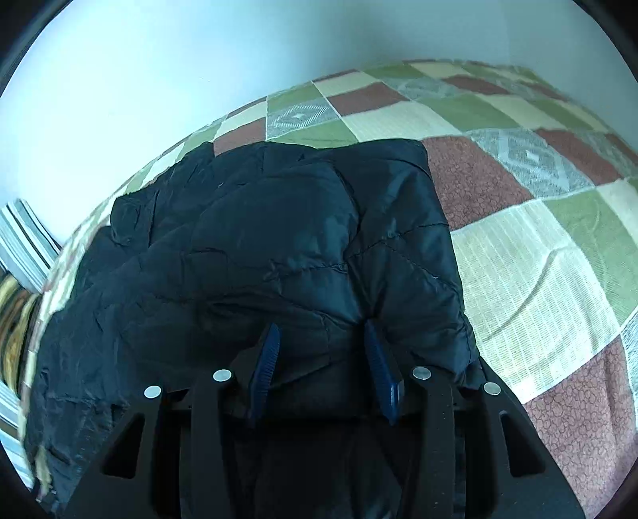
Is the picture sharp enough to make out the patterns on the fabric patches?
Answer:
Yes, the picture is fairly sharp and the patterns on the patches can be made out.
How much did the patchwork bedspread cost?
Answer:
Can't tell from a photo.
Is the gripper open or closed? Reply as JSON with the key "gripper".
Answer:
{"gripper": "open"}
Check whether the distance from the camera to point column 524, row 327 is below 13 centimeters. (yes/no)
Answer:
Yes.
